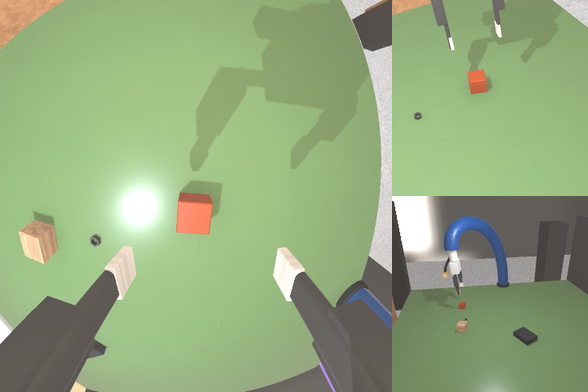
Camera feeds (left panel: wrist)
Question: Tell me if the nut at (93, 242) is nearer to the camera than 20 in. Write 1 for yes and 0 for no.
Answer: 1

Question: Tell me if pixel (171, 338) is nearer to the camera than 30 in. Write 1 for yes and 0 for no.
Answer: 1

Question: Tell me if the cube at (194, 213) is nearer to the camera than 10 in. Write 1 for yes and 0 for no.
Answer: 1

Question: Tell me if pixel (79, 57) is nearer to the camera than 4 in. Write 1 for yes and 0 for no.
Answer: 0

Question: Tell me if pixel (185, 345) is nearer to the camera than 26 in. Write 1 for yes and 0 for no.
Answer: 1

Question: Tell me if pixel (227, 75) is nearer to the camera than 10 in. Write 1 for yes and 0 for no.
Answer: 1

